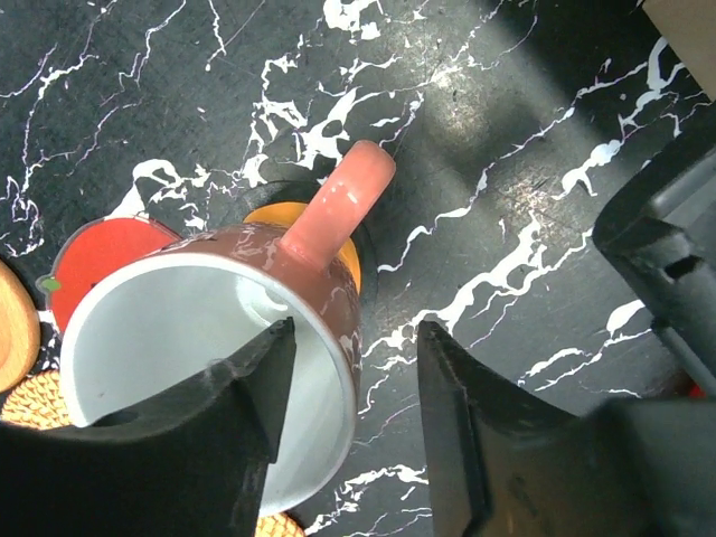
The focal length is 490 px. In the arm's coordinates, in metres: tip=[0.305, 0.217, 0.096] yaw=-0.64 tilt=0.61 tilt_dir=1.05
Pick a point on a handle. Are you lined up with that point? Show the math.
Handle: pixel (326, 224)
Where the gripper would land if it went straight down: (352, 330)
Error right in the picture ≈ -0.005 m
Error up in the picture ≈ 0.035 m
Picture right, in the arm's axes = (cos(yaw), sin(yaw)) = (cos(-0.64), sin(-0.64)) = (0.802, -0.597)
Picture up, in the arm's axes = (-sin(yaw), cos(yaw)) = (0.597, 0.802)
Move = error right × picture right + error up × picture up = -0.005 × (0.802, -0.597) + 0.035 × (0.597, 0.802) = (0.017, 0.031) m
Target = tip + move = (0.305, 0.217) + (0.017, 0.031) = (0.322, 0.248) m
Distance to move = √(0.017² + 0.031²) = 0.035 m
Lined up (within 0.02 m)? 0.035 ≥ 0.02, so no
